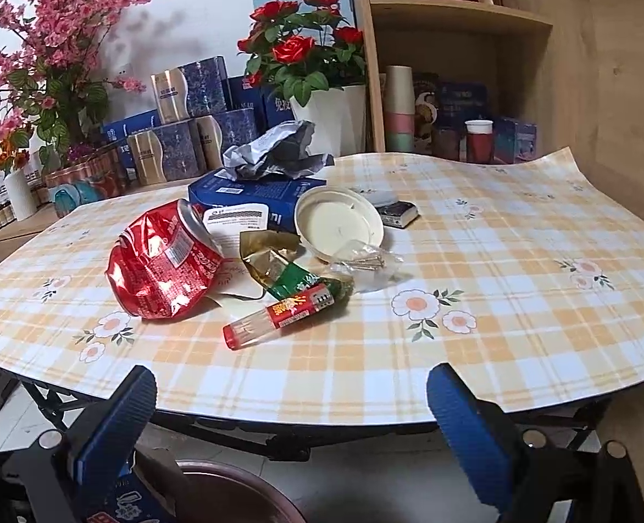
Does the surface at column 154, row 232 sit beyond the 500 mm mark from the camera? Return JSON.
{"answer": false}
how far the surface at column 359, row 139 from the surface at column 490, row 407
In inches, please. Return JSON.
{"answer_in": 27.3}
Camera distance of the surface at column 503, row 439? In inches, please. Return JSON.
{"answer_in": 2.6}
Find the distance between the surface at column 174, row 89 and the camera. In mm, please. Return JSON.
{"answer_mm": 789}
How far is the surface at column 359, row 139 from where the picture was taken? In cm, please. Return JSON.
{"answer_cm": 70.1}
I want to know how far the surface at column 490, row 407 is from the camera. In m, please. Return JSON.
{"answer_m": 0.081}
